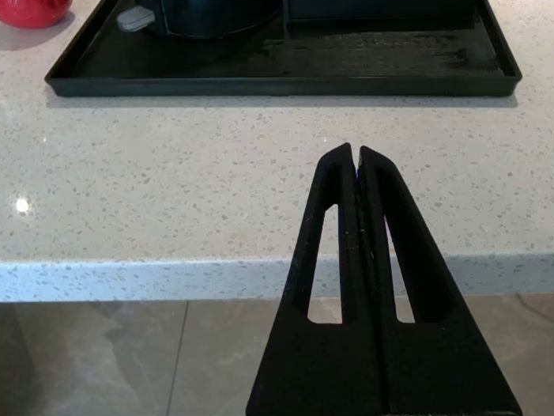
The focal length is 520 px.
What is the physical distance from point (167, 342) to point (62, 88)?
2.835 feet

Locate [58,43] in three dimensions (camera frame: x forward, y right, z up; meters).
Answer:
(0.468, -0.195, 0.148)

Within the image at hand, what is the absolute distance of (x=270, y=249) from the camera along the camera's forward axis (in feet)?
0.953

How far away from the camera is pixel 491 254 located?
0.279 meters

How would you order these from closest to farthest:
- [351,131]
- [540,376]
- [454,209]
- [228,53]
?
[454,209] → [351,131] → [228,53] → [540,376]

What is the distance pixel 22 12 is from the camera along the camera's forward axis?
455 mm

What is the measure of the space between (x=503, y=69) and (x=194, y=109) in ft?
0.786

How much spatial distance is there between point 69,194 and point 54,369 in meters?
0.944

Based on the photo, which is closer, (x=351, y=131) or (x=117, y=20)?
(x=351, y=131)

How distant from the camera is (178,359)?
113.8 centimetres

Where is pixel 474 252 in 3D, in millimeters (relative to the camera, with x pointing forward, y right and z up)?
(280, 110, -25)

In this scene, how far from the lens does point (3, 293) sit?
321 millimetres

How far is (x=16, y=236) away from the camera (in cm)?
31.5

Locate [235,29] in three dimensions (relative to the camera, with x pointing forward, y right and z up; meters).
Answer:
(0.444, -0.036, 0.155)

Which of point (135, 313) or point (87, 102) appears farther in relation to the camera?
point (135, 313)

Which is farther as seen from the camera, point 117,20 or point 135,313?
point 135,313

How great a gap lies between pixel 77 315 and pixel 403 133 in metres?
1.076

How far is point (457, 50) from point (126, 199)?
28.8 centimetres

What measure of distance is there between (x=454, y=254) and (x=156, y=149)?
0.207 meters

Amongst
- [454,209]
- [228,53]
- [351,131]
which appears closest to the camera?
[454,209]

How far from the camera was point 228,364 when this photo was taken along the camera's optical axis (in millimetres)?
1122

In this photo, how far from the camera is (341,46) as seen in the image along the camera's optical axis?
0.428 m

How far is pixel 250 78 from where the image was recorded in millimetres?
383
